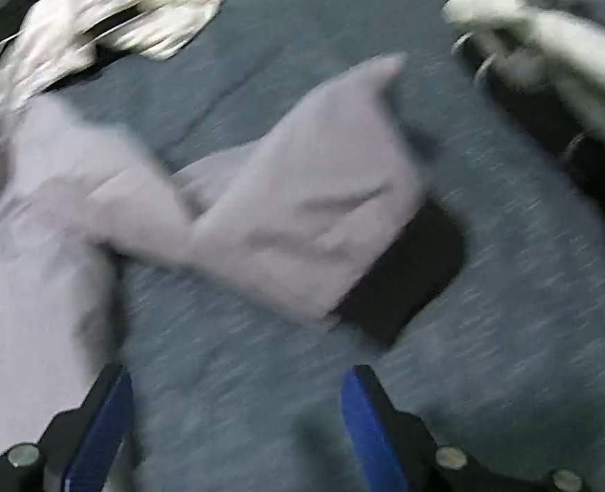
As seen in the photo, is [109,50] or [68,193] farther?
[109,50]

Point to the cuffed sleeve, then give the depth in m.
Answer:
[308,233], 0.196 m

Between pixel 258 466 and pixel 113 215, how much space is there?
0.152 metres

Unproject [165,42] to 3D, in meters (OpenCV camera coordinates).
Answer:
(-0.145, -0.229, 0.418)

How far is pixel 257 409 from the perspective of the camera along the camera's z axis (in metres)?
0.197

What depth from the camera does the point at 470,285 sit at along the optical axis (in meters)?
0.213

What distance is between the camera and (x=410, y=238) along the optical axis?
22.4 centimetres

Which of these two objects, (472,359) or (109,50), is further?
(109,50)

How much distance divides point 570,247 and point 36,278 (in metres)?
0.336

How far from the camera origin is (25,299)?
0.240 metres

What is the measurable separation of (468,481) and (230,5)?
535 mm

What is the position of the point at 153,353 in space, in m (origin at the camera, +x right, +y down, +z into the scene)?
(-0.083, 0.060, 0.224)

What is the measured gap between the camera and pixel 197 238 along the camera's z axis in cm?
21.1

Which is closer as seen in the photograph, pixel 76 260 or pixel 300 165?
pixel 300 165

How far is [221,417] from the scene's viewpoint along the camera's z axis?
0.197m

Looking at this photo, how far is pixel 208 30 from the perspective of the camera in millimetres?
433

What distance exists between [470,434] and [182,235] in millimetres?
172

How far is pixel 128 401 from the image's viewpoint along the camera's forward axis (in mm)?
105
